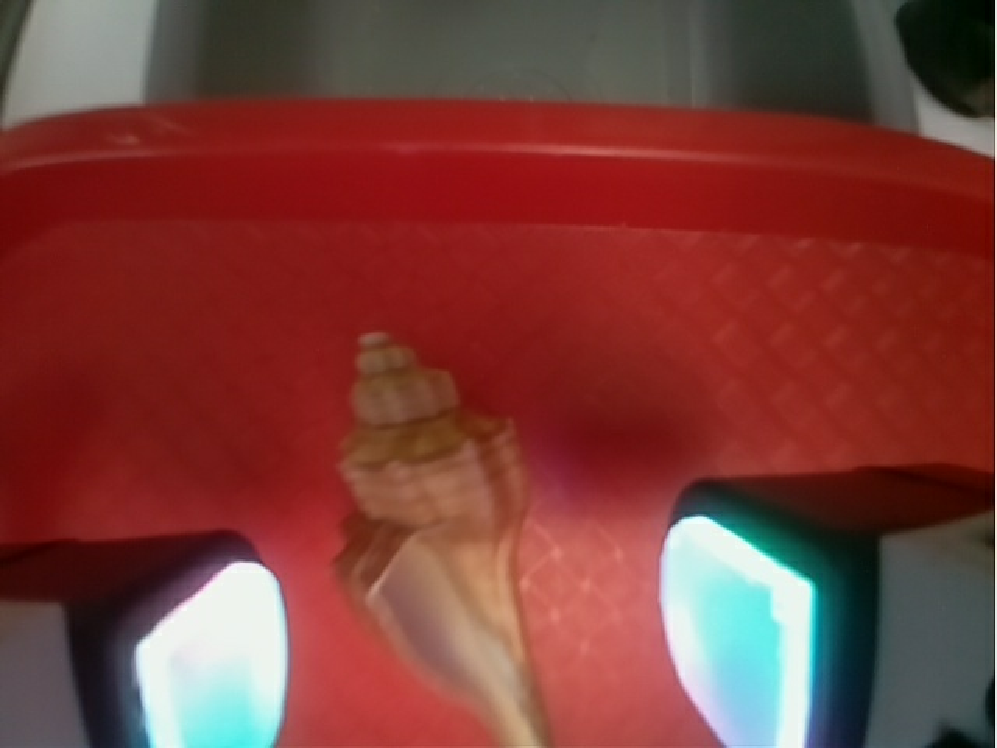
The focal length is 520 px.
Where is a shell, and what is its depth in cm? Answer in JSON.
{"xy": [424, 536], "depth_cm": 6.8}
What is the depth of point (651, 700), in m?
0.095
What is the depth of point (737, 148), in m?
0.087
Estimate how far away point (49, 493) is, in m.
0.098
